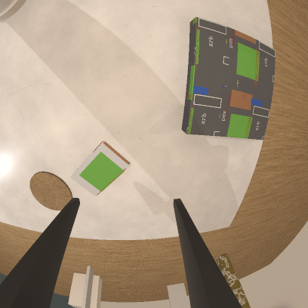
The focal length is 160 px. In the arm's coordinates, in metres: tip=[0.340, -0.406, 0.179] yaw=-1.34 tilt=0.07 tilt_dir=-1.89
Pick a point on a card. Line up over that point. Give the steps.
Card: at (100, 169)
Going straight down, the gripper lands at: (126, 148)
Gap right in the picture ~ -0.040 m
Gap up in the picture ~ -0.032 m
Picture right, in the arm's axes = (cos(yaw), sin(yaw)) = (cos(-1.34), sin(-1.34)) = (0.229, -0.973)
Picture up, in the arm's axes = (-sin(yaw), cos(yaw)) = (0.973, 0.229)
Move = gap right * picture right + gap up * picture up = -0.040 * (0.229, -0.973) + (-0.032) * (0.973, 0.229) = (-0.040, 0.032) m
New position = tip + move = (0.340, -0.406) + (-0.040, 0.032) = (0.300, -0.374) m
Distance to move = sqrt((-0.040)**2 + 0.032**2) = 0.051 m
Lined up before the move (within 0.02 m)? 0.051 >= 0.02, so no
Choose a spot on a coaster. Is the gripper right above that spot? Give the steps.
Coaster: at (49, 190)
Going straight down, the gripper lands at: (126, 148)
Gap right in the picture ~ -0.139 m
Gap up in the picture ~ -0.071 m
Picture right, in the arm's axes = (cos(yaw), sin(yaw)) = (cos(-1.34), sin(-1.34)) = (0.229, -0.973)
Picture up, in the arm's axes = (-sin(yaw), cos(yaw)) = (0.973, 0.229)
Move = gap right * picture right + gap up * picture up = -0.139 * (0.229, -0.973) + (-0.071) * (0.973, 0.229) = (-0.101, 0.119) m
New position = tip + move = (0.340, -0.406) + (-0.101, 0.119) = (0.239, -0.287) m
Distance to move = sqrt((-0.101)**2 + 0.119**2) = 0.156 m
Lined up (within 0.02 m)? 0.156 >= 0.02, so no
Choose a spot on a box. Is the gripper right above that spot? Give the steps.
Box: at (227, 82)
Going straight down, the gripper lands at: (126, 148)
Gap right in the picture ~ 0.128 m
Gap up in the picture ~ 0.094 m
Picture right, in the arm's axes = (cos(yaw), sin(yaw)) = (cos(-1.34), sin(-1.34)) = (0.229, -0.973)
Picture up, in the arm's axes = (-sin(yaw), cos(yaw)) = (0.973, 0.229)
Move = gap right * picture right + gap up * picture up = 0.128 * (0.229, -0.973) + 0.094 * (0.973, 0.229) = (0.121, -0.103) m
New position = tip + move = (0.340, -0.406) + (0.121, -0.103) = (0.461, -0.509) m
Distance to move = sqrt(0.121**2 + (-0.103)**2) = 0.159 m
Lined up (within 0.02 m)? 0.159 >= 0.02, so no
